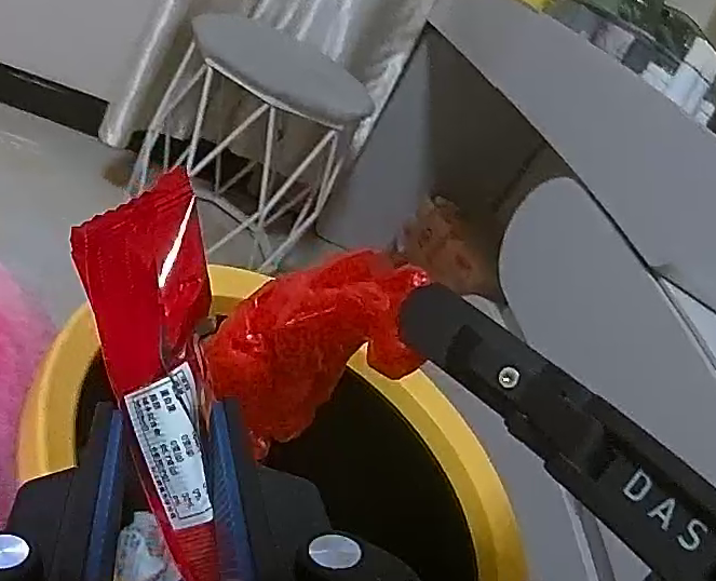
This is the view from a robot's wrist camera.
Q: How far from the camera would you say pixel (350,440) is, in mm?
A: 416 mm.
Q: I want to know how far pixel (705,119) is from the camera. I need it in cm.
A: 92.5 cm.
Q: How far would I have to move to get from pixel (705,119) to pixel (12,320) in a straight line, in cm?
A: 100.1 cm.
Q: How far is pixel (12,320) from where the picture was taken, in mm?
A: 314 mm.
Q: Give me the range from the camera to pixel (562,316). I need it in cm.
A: 73.2 cm.
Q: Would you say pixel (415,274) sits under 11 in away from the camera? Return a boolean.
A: True
